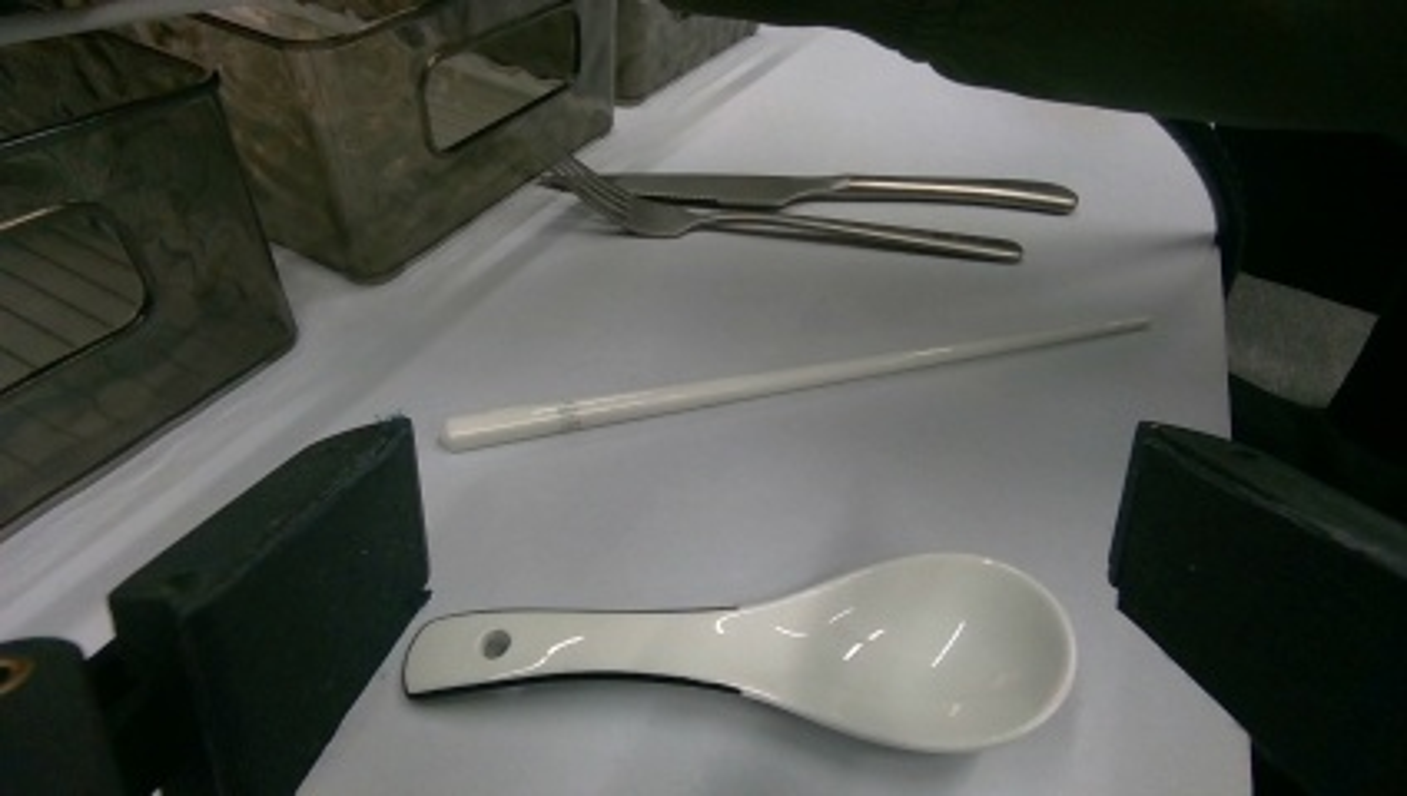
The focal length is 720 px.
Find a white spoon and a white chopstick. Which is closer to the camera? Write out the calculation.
White spoon: pixel (781, 648), depth ≈ 14.6 cm
White chopstick: pixel (781, 379), depth ≈ 21.6 cm
Depths: 14.6 < 21.6
Closer: white spoon
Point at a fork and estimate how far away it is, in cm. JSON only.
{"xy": [781, 223], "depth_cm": 27.6}
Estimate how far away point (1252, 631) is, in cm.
6.8
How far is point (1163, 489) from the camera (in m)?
0.077
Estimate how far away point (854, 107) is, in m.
0.369
